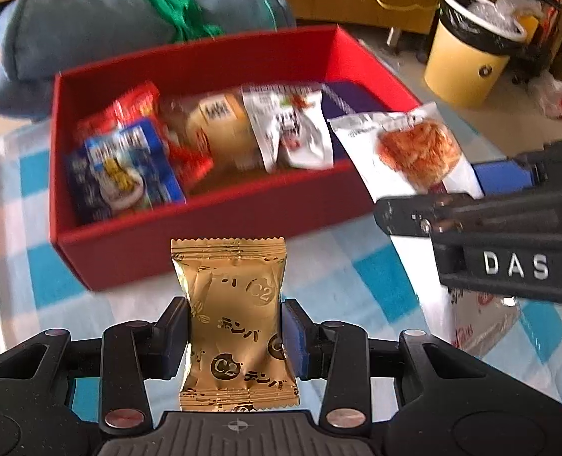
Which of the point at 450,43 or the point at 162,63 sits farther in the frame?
the point at 450,43

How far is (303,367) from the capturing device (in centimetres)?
10.2

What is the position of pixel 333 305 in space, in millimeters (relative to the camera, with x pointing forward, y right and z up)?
(248, 36, -52)

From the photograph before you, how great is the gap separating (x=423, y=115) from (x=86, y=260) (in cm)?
20.1

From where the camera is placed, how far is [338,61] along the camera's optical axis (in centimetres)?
35.4

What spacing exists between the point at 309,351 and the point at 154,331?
4.5cm

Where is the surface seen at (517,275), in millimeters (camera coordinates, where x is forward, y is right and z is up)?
(80, 59, -12)

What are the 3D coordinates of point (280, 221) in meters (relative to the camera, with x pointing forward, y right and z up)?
(0.246, 0.000, 0.004)

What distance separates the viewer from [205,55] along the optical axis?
0.308 m

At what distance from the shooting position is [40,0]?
0.292m

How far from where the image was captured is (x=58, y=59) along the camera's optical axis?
28.3 cm

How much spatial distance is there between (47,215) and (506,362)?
1.245 feet

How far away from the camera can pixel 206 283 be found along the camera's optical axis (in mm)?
147

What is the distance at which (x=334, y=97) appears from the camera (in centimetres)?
30.3

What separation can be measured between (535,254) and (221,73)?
318mm

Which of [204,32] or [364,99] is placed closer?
[364,99]

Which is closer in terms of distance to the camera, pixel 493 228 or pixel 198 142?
pixel 493 228

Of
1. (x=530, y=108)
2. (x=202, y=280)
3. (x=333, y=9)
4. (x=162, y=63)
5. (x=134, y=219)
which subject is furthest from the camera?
(x=530, y=108)

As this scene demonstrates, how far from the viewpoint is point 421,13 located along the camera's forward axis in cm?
81.6

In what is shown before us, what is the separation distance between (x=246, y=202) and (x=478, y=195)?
0.126m

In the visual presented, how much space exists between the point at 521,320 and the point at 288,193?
0.735 feet

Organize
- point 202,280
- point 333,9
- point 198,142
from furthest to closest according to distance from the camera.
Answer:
1. point 333,9
2. point 198,142
3. point 202,280

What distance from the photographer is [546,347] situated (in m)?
0.250
